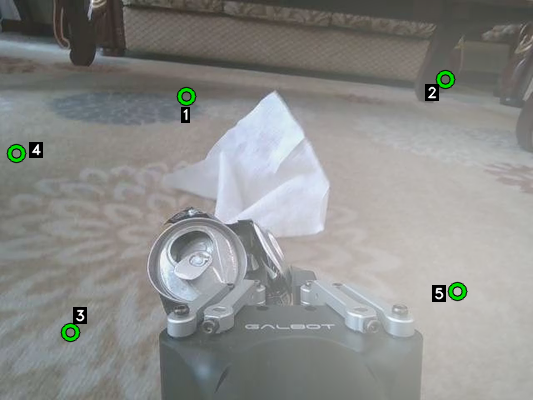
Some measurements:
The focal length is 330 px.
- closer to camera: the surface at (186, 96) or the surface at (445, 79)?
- the surface at (186, 96)
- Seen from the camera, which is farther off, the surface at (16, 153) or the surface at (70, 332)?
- the surface at (16, 153)
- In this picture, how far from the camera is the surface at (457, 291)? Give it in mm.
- 305 mm
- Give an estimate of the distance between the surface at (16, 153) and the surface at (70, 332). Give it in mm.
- 397 mm
